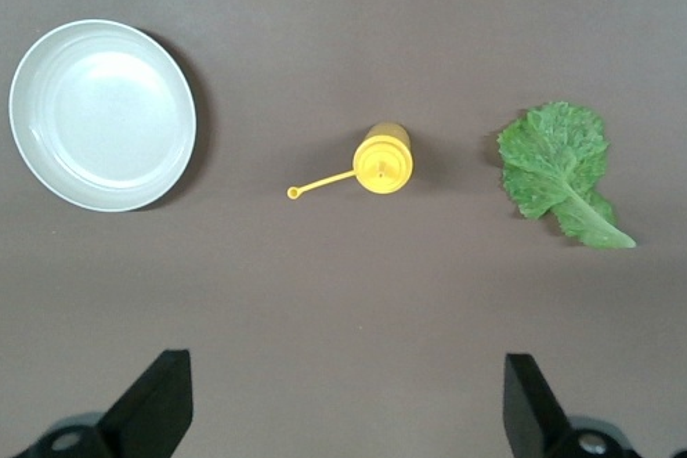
Moving right, would the lettuce leaf be retreating from the gripper?
Yes
Looking at the picture, would you say the lettuce leaf is left or right of the yellow squeeze bottle?
Right
Would the fingertips go beyond being level with the lettuce leaf if the gripper moved 30 inches the way it points?
Yes
Suppose the gripper extends 5 inches forward. Do the fingertips end up beyond the point level with the yellow squeeze bottle?
No
